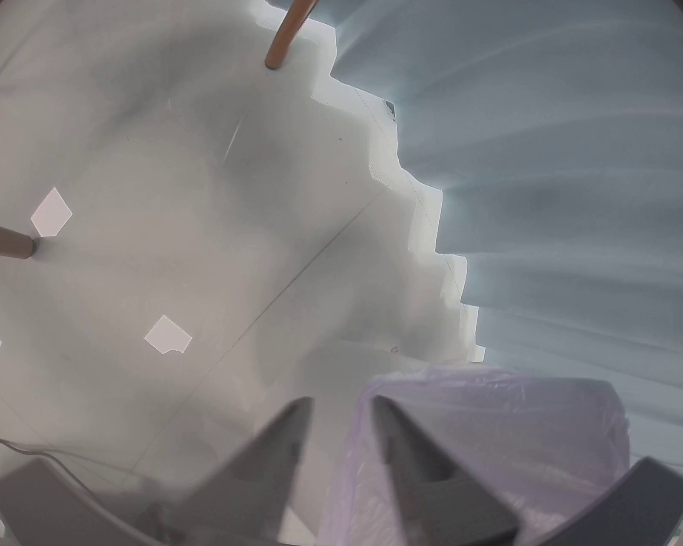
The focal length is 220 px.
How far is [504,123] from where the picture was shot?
0.240 meters

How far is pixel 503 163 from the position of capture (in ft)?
0.997

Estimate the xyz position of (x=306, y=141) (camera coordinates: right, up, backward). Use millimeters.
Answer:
(-56, 218, -334)

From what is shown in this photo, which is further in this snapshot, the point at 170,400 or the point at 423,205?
the point at 423,205

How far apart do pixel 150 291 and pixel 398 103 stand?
1.753 feet

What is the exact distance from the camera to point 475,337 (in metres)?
0.677

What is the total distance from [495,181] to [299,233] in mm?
394

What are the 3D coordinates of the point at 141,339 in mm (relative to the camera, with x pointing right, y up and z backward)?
(-268, -85, -223)

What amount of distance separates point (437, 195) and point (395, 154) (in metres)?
0.160

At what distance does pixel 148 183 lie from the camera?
210 mm

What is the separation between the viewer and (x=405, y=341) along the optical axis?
0.509 metres

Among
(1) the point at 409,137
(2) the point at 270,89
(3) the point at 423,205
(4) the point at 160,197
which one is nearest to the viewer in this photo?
(4) the point at 160,197

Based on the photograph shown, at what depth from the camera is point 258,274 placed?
307mm

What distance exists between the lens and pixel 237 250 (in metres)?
0.288

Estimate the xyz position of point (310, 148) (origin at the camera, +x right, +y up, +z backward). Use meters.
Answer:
(-0.051, 0.207, -0.339)

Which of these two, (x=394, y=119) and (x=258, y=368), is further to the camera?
(x=394, y=119)

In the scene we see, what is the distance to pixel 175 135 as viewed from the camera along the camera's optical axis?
0.221m

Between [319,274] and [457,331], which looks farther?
[457,331]

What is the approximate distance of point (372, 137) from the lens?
41.7cm

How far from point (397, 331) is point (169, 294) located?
44.8cm

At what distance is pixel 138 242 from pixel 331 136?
342 mm

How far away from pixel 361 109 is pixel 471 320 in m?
0.716

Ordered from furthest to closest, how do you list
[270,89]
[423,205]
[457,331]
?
[457,331]
[423,205]
[270,89]
